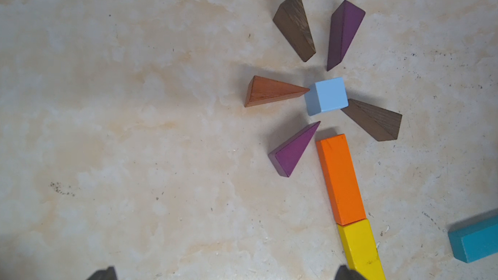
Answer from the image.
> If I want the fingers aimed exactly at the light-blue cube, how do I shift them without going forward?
Right by 11.0cm, up by 1.4cm
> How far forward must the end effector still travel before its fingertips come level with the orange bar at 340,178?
Roughly 15.2cm
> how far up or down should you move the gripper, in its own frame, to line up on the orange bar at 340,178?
Down by 6.3cm
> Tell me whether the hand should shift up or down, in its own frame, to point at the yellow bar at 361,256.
Down
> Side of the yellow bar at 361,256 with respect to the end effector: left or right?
Right
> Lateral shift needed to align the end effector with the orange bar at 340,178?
Right by 13.0cm
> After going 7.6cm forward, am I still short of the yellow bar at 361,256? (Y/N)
Y
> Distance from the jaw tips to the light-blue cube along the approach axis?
Roughly 17.6cm
